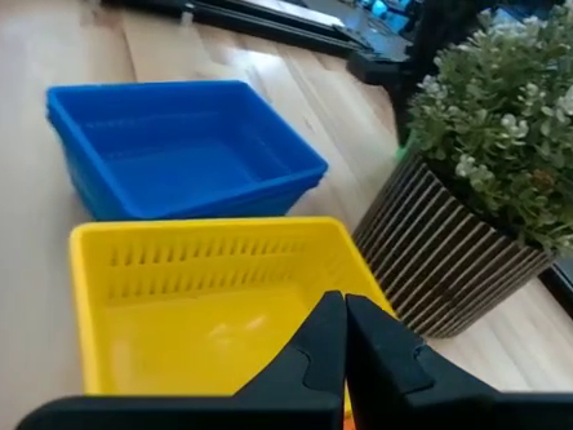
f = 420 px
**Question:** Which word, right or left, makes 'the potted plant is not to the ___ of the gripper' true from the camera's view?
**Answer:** Left.

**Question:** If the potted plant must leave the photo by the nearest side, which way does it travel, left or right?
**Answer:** Right.

